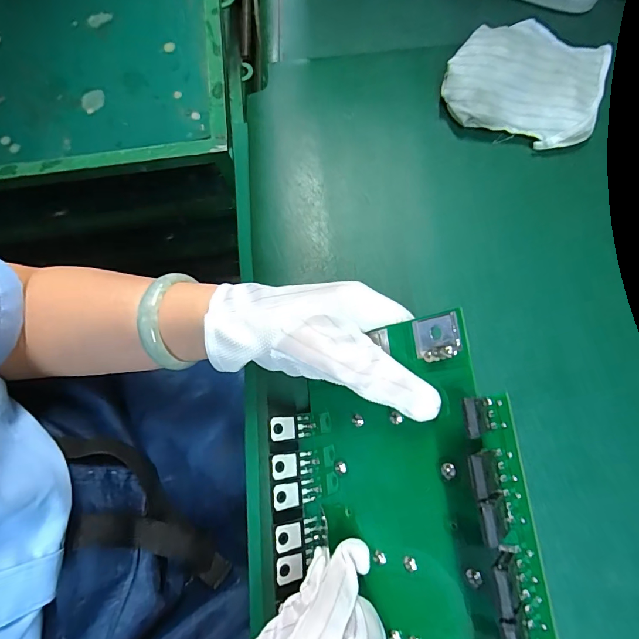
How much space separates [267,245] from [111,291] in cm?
11.8

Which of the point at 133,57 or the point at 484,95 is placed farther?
the point at 133,57

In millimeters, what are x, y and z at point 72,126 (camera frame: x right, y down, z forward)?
(-318, -248, 506)

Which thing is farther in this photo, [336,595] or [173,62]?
[173,62]

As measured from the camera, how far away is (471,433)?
0.161m

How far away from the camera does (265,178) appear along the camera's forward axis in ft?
1.065

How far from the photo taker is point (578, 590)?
24.6 cm

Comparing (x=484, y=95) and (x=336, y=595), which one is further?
(x=484, y=95)

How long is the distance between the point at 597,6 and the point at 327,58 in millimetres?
256

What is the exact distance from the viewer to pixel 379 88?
1.136 ft

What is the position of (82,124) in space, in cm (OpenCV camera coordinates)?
(-30.7, -25.2, 50.7)

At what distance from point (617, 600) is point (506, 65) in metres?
0.383

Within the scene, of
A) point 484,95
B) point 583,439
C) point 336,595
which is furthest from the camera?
point 484,95

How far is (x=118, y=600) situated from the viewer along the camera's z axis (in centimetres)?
31.6

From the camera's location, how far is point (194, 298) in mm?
267

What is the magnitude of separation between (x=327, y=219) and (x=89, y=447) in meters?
0.263

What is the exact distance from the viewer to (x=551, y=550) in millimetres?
250

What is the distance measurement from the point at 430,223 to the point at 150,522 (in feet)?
1.126

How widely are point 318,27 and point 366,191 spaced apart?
0.174 m

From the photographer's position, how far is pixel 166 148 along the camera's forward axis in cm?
46.8

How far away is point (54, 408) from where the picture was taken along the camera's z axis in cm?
33.9

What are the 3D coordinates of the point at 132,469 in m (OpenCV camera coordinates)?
(-0.159, 0.128, 0.334)

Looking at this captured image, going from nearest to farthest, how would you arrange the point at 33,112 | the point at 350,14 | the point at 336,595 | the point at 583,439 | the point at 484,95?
the point at 336,595
the point at 583,439
the point at 484,95
the point at 350,14
the point at 33,112
